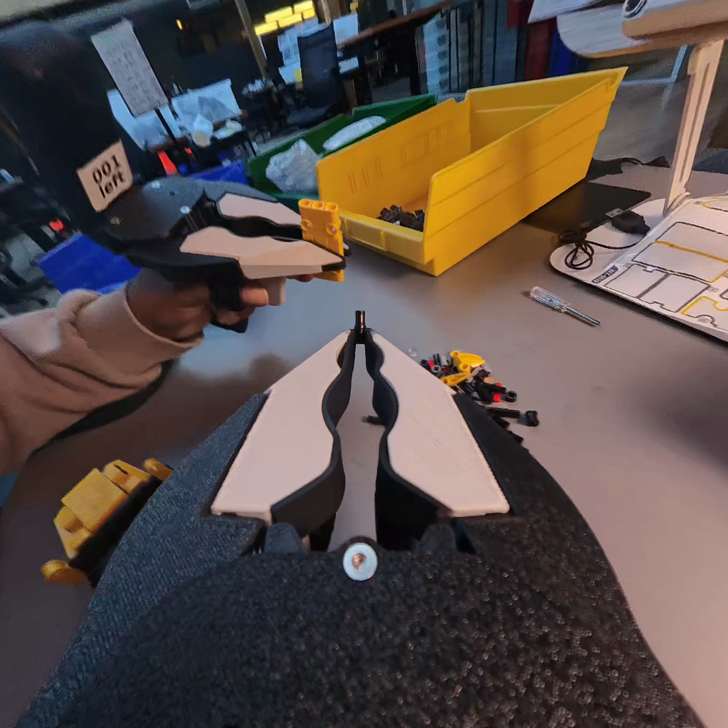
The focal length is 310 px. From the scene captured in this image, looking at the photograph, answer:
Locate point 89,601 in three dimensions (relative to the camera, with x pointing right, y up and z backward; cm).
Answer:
(-16.8, -14.6, -18.7)

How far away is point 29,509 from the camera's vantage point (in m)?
0.249

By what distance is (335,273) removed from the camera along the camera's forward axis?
8.30 inches

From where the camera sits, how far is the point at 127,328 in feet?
0.832

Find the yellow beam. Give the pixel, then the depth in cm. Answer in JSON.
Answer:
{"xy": [321, 232], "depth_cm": 18.7}

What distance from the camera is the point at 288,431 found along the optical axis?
0.082m

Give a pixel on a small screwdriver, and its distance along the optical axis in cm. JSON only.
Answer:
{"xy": [563, 305], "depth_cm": 24.9}

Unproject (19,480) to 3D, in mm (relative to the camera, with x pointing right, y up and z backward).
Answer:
(-313, -106, -278)

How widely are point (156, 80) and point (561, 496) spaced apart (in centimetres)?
243.0

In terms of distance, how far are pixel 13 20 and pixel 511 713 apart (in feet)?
24.883

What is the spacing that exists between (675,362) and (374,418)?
19.9 cm

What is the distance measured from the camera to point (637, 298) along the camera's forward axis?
233 millimetres

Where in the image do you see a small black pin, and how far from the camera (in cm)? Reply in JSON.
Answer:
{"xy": [359, 318], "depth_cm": 14.2}

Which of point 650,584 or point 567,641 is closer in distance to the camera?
point 567,641

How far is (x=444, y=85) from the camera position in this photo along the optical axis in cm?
478.5

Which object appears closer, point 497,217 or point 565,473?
point 565,473

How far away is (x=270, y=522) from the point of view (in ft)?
0.204

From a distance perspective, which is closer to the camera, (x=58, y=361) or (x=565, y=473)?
(x=565, y=473)

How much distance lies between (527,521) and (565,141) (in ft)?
1.372

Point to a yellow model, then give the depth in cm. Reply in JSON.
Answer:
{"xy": [98, 508], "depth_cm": 19.0}

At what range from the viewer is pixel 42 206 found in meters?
3.356
